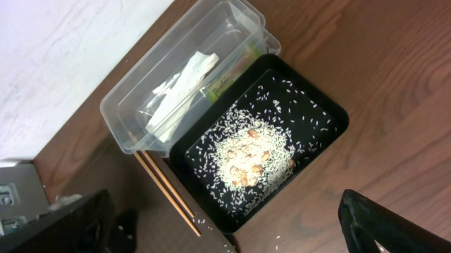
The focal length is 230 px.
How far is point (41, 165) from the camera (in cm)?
60.8
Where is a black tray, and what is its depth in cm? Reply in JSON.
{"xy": [313, 108], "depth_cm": 38.7}
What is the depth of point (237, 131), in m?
0.427
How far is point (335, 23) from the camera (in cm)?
40.3
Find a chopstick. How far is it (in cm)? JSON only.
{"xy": [166, 193], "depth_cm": 45.1}
